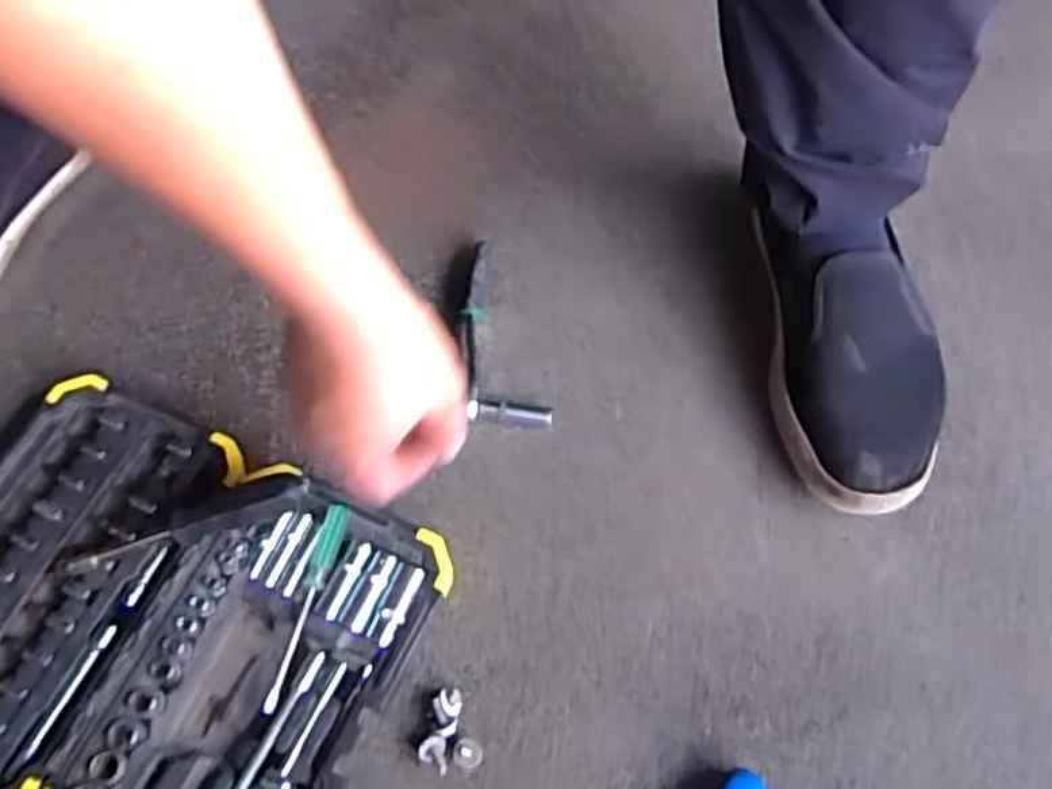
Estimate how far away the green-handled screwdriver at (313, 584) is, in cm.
55.7
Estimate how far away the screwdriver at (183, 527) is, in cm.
57.1
